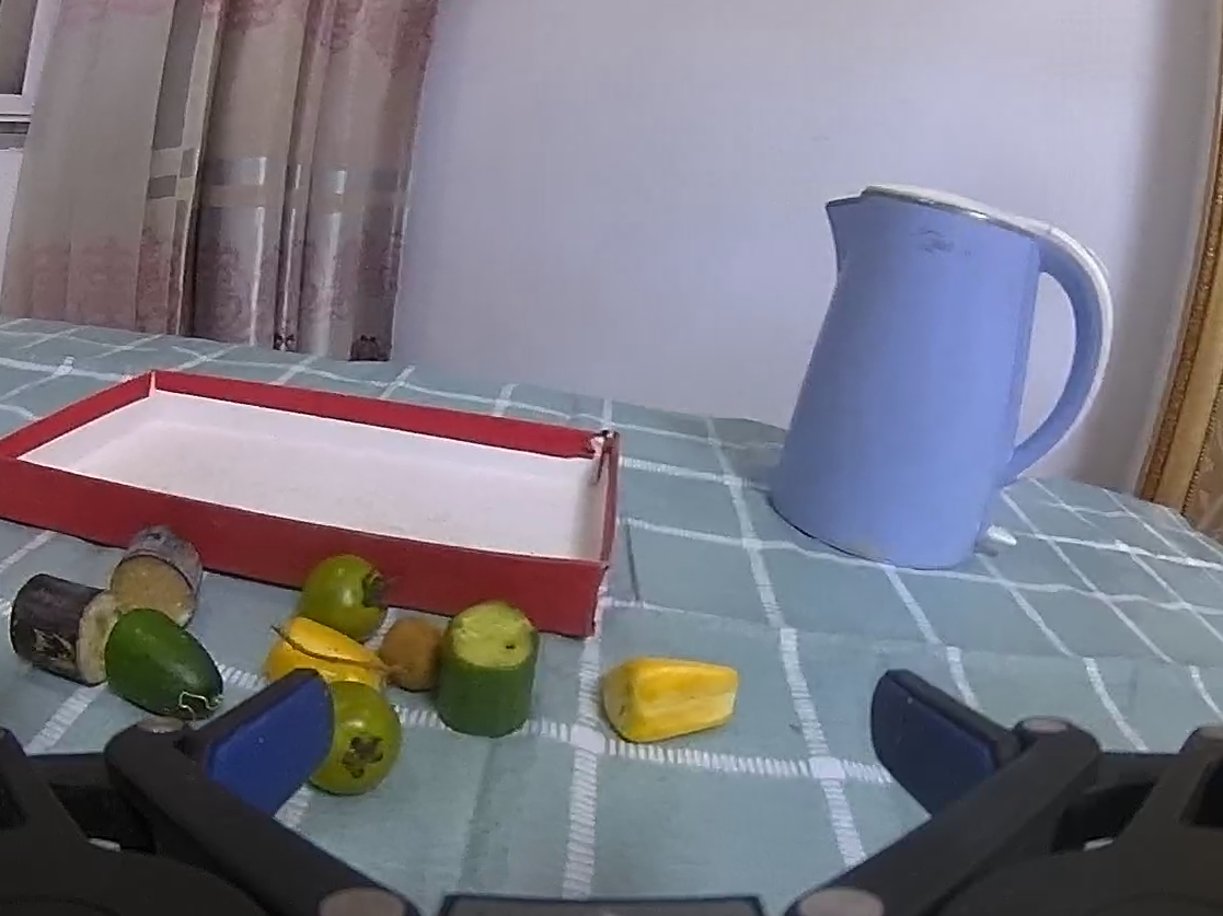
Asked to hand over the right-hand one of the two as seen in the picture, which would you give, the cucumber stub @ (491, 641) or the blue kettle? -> the blue kettle
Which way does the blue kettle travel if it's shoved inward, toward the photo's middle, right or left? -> left
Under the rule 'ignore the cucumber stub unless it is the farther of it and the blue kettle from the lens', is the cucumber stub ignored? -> yes
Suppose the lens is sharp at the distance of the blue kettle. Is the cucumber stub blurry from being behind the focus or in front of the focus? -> in front of the focus
